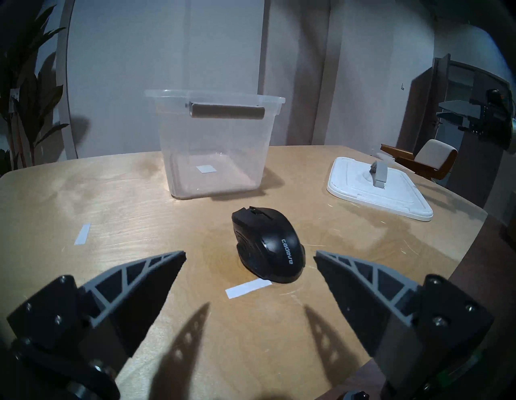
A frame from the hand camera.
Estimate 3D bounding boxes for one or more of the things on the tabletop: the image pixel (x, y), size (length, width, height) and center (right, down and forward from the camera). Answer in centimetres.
black computer mouse: [268, 245]; [9.6, 5.5, 3.7]; [0.7, 4.6, 21.5] cm

